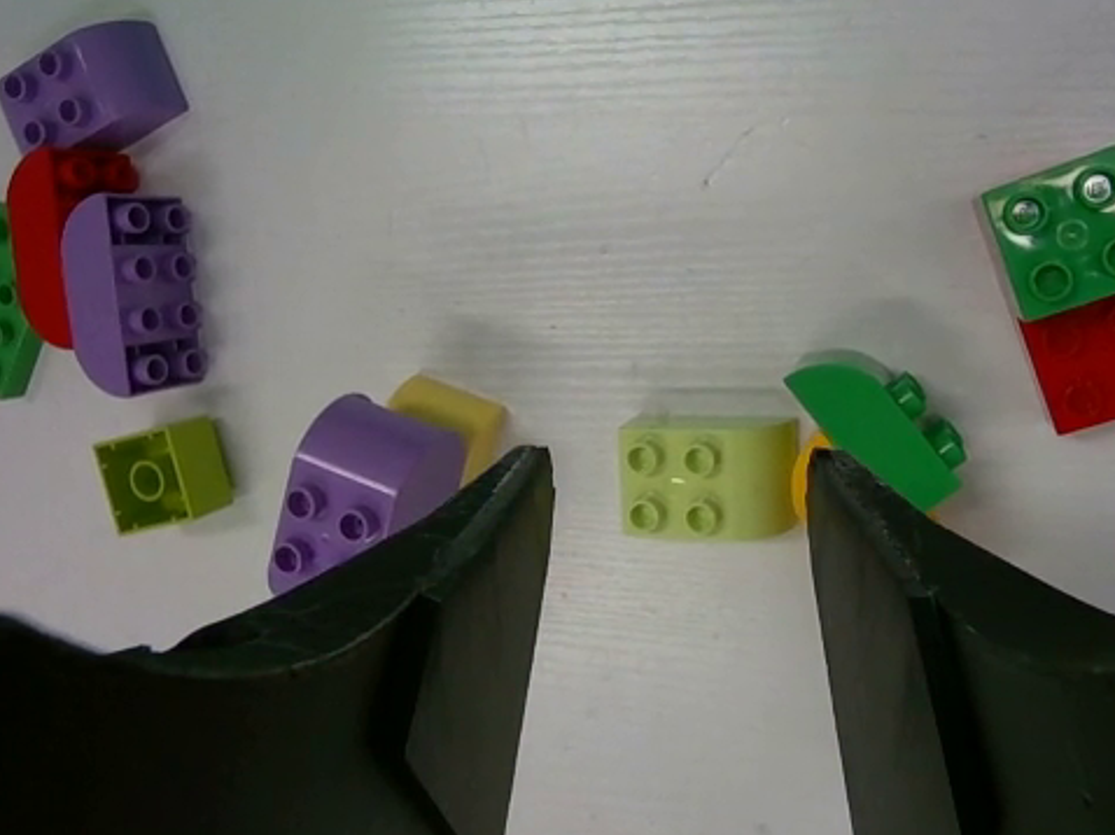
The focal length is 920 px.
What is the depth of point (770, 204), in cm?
25.7
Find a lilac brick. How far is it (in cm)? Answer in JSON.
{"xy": [127, 255], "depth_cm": 28.1}
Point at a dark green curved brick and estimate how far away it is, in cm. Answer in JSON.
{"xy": [1069, 227], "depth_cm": 20.3}
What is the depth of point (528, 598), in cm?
13.4
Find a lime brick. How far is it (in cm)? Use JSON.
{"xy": [700, 476], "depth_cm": 24.8}
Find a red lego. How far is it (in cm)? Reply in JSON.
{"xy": [1106, 367], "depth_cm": 22.1}
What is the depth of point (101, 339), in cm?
28.1
